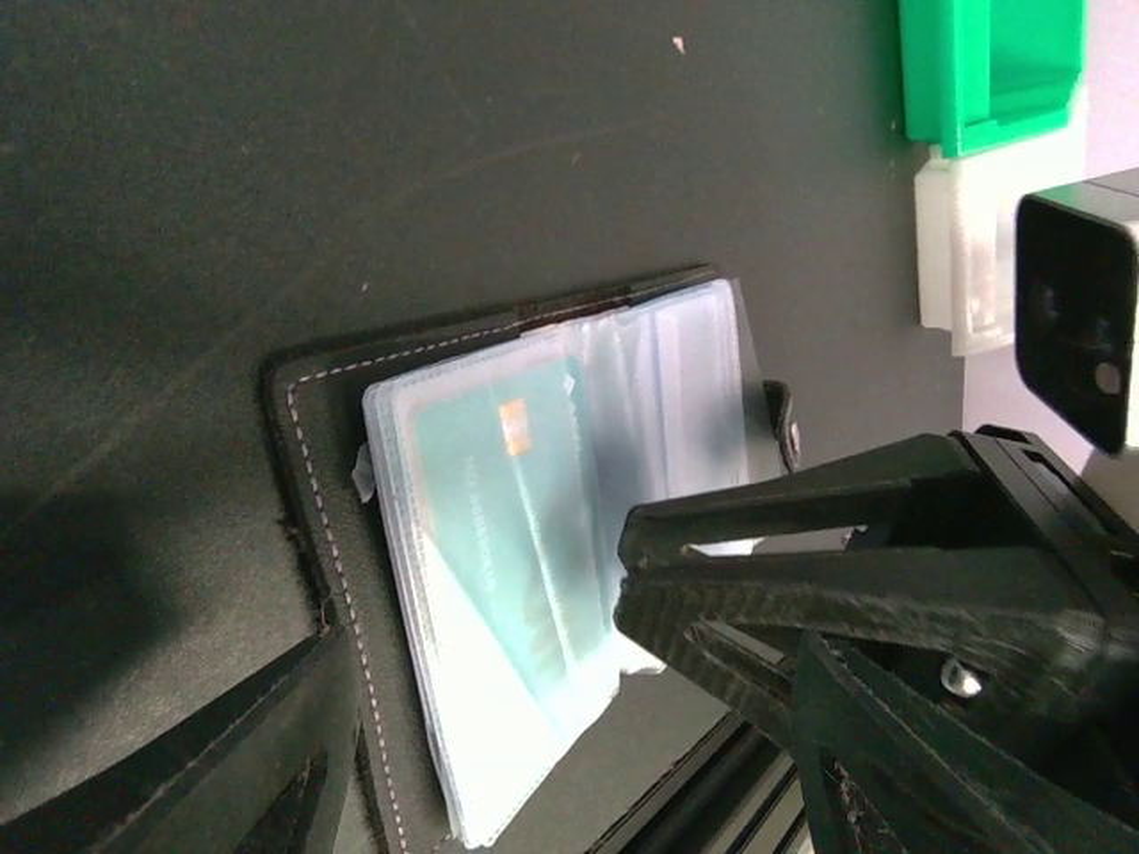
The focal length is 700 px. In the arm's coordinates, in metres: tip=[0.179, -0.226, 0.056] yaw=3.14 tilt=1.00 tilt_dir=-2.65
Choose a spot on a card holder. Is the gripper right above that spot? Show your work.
Card holder: at (314, 386)
Where the gripper would land: (359, 611)
Error right in the picture: about -0.009 m
Error up in the picture: about 0.040 m
Picture right, in the arm's axes = (cos(yaw), sin(yaw)) = (cos(3.14), sin(3.14)) = (-1.000, 0.002)
Picture up, in the arm's axes = (-sin(yaw), cos(yaw)) = (-0.002, -1.000)
Move = error right * picture right + error up * picture up = -0.009 * (-1.000, 0.002) + 0.040 * (-0.002, -1.000) = (0.009, -0.040) m
New position = tip + move = (0.179, -0.226) + (0.009, -0.040) = (0.188, -0.266) m
Length of the move = sqrt(0.009^2 + (-0.040)^2) = 0.041 m
Lined up (within 0.02 m)? 0.041 >= 0.02, so no
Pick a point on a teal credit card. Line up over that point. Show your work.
Teal credit card: at (504, 454)
Where the gripper would land: (359, 611)
Error right in the picture: about 0.027 m
Error up in the picture: about 0.027 m
Picture right, in the arm's axes = (cos(yaw), sin(yaw)) = (cos(3.14), sin(3.14)) = (-1.000, 0.002)
Picture up, in the arm's axes = (-sin(yaw), cos(yaw)) = (-0.002, -1.000)
Move = error right * picture right + error up * picture up = 0.027 * (-1.000, 0.002) + 0.027 * (-0.002, -1.000) = (-0.027, -0.027) m
New position = tip + move = (0.179, -0.226) + (-0.027, -0.027) = (0.152, -0.253) m
Length of the move = sqrt((-0.027)^2 + (-0.027)^2) = 0.038 m
Lined up to begin with (within 0.02 m)? 0.038 >= 0.02, so no
